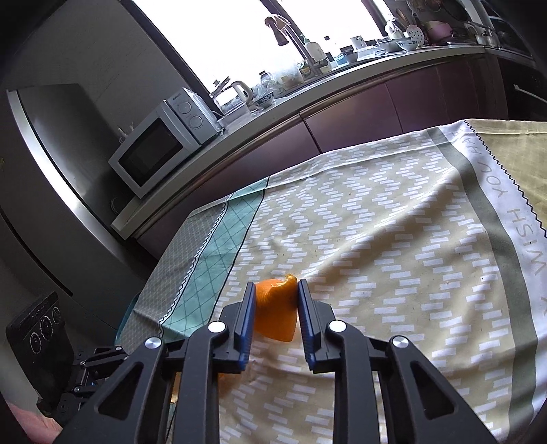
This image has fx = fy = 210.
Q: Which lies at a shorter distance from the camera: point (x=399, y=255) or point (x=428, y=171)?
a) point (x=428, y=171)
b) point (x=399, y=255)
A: b) point (x=399, y=255)
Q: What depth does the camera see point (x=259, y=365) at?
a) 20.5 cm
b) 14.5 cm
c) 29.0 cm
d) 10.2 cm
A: b) 14.5 cm
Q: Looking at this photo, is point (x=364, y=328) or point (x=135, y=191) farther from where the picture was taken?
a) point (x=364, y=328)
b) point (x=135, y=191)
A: b) point (x=135, y=191)
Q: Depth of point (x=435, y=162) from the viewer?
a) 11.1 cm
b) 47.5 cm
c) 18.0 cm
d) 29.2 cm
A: c) 18.0 cm
